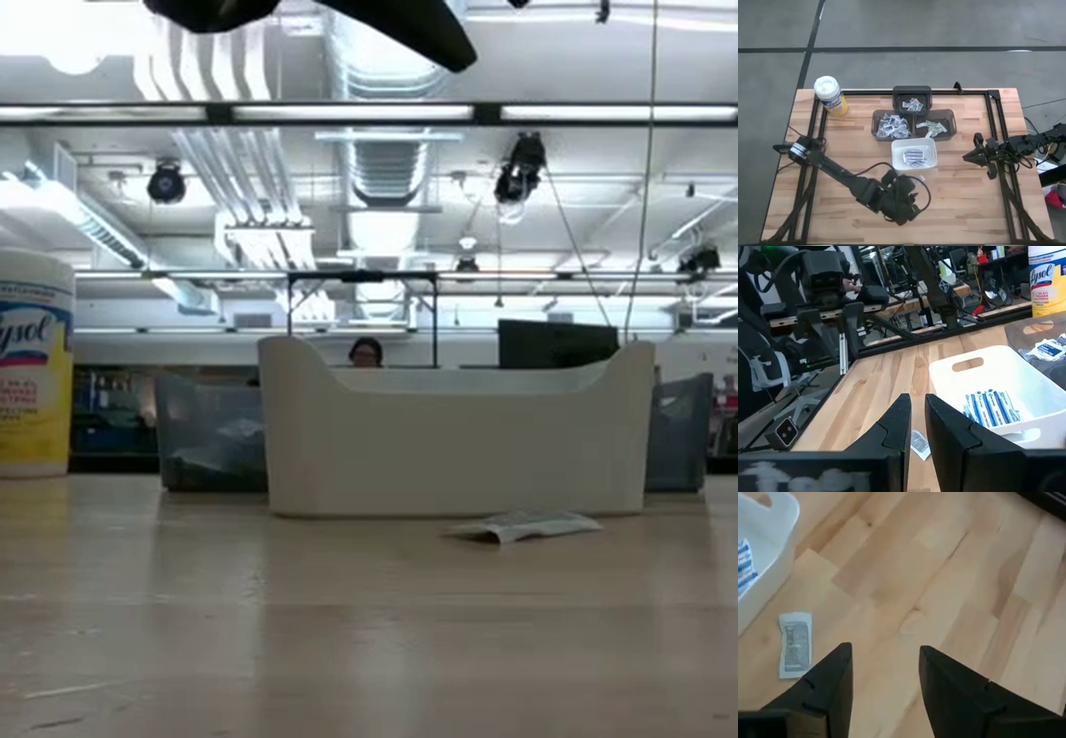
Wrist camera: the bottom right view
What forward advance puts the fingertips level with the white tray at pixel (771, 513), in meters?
The white tray at pixel (771, 513) is 0.180 meters ahead.
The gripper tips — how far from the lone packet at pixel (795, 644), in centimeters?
My estimate: 17.0 centimeters.
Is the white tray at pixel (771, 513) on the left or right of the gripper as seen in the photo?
left
